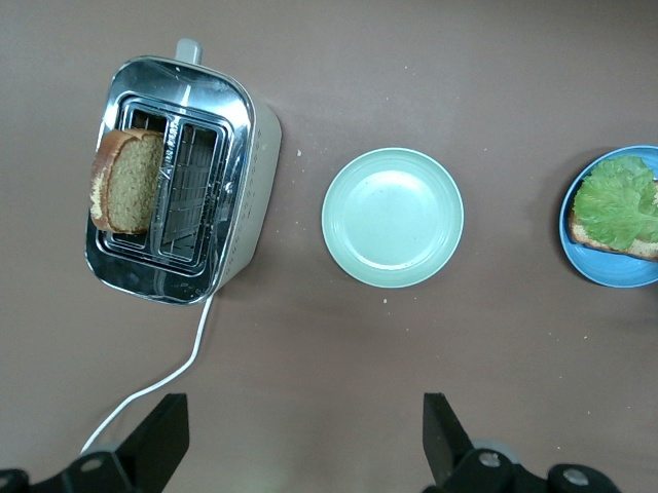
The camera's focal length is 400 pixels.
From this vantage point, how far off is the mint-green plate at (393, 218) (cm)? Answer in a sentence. From the viewpoint of this photo, the mint-green plate at (393, 218) is 57.8 cm away.
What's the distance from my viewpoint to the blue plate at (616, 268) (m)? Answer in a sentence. Along the camera's viewing axis, the blue plate at (616, 268) is 0.573 m out.
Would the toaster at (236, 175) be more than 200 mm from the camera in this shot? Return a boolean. True
